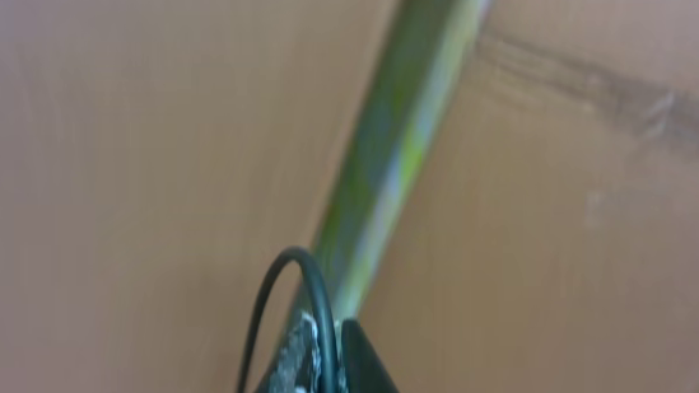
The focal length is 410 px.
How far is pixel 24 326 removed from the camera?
0.29 metres

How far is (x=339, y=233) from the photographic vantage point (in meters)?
0.36

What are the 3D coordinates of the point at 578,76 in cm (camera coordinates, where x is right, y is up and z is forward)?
(12.4, 6.5, 22.4)

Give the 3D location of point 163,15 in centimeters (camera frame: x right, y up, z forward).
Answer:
(-10.6, 10.3, 22.8)

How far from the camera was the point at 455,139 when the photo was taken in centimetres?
30.5

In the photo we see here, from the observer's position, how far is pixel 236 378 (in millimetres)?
405

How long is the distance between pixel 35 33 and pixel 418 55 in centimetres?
23.6

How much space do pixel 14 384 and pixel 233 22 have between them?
1.067ft

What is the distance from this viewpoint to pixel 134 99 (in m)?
0.24

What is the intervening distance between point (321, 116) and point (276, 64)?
1.97 inches

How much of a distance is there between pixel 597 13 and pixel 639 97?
0.05m

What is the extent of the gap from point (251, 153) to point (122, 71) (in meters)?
0.09

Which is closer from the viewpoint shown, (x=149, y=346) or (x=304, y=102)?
(x=304, y=102)

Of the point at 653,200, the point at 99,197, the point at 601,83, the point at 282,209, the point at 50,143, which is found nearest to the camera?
the point at 653,200

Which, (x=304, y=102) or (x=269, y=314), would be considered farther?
(x=269, y=314)

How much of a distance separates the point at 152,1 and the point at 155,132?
0.257 feet

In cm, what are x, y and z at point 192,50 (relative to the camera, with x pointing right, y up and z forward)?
(-9.4, 8.8, 24.3)

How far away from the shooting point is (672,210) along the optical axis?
0.598 ft

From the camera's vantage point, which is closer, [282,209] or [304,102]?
[304,102]

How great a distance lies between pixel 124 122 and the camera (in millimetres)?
249

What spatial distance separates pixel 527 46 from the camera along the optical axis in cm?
25.5

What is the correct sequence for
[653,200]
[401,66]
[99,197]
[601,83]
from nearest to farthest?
1. [653,200]
2. [601,83]
3. [99,197]
4. [401,66]

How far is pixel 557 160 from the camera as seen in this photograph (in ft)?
0.76
